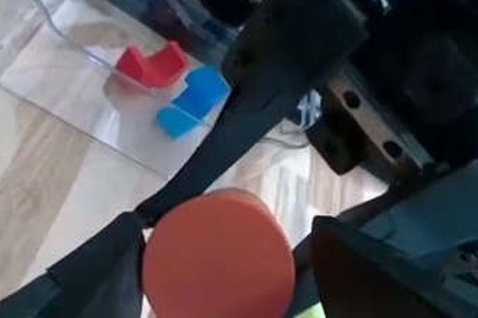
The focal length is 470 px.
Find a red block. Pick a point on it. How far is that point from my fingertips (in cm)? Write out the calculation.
Where the fingertips would meet: at (233, 235), depth ≈ 10.9 cm
Red block: at (155, 70), depth ≈ 43.9 cm
Forward = object depth - fingertip depth = 43.9 - 10.9 = 33.0 cm
Right of the fingertips ≈ -4.0 cm
Down from the fingertips ≈ -9.7 cm
Total distance = √(forward² + right² + down²) = √(33.0² + (-4.0)² + (-9.7)²) = 34.6 cm
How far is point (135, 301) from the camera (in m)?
0.092
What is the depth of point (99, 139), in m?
0.387
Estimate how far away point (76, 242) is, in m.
0.329
